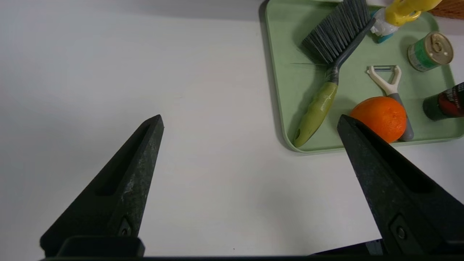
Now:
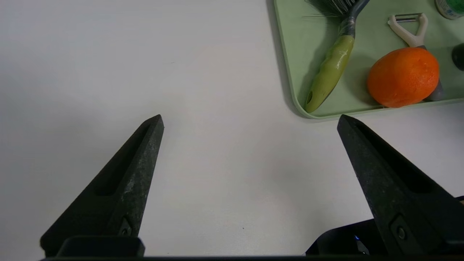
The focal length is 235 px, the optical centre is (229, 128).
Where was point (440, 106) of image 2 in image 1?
[412, 146]
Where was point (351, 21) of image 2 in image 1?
[335, 71]
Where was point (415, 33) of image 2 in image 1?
[390, 82]
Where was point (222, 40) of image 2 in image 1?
[224, 80]
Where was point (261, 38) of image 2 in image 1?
[257, 80]
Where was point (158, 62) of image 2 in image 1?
[168, 97]
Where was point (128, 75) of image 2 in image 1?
[140, 107]
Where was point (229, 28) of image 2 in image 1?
[230, 70]
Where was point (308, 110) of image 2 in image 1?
[296, 145]
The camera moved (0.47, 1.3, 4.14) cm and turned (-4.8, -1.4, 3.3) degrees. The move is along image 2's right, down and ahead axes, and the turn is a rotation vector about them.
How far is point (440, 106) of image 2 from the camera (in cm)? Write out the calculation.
Match in image 1: (412, 146)
Lens distortion: small
With the camera's turn undone = (412, 146) rotated by (4.8, 1.4, -3.3) degrees = (421, 116)
Parallax in x = 421 - 440 = -19 px
Pixels from centre = 421 - 229 = 192 px
Depth = (focal length * move right - pixels from centre * move ahead) / parallax = (235 * 0.47 - 192 * 4.14) / (-19) = (110.45 - 794.88) / (-19) = -684.43 / (-19) = 36.0 cm
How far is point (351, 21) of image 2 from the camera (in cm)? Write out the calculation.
Match in image 1: (335, 71)
Lens distortion: small
With the camera's turn undone = (335, 71) rotated by (4.8, 1.4, -3.3) degrees = (341, 42)
Parallax in y = 42 - 21 = 21 px
Pixels from centre = 42 - 128 = -86 px
Depth = (focal length * move down - pixels from centre * move ahead) / parallax = (235 * 1.3 - (-86) * 4.14) / 21 = (305.5 - (-356.04)) / 21 = 661.54 / 21 = 31.5 cm
